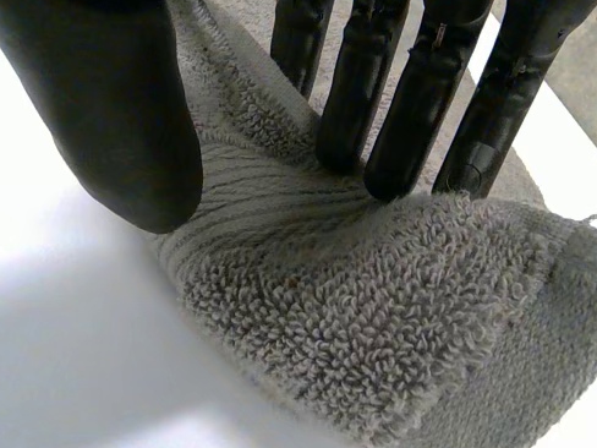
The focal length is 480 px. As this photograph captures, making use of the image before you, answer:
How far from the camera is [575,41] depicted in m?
0.61

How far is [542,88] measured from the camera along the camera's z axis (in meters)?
0.62

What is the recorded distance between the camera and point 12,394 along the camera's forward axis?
0.416 ft

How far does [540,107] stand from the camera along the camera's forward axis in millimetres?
589

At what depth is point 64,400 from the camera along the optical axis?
13.1cm

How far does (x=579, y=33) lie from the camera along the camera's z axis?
61.0cm

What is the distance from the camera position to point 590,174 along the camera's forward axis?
1.822 ft

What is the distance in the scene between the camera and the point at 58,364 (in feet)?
0.44
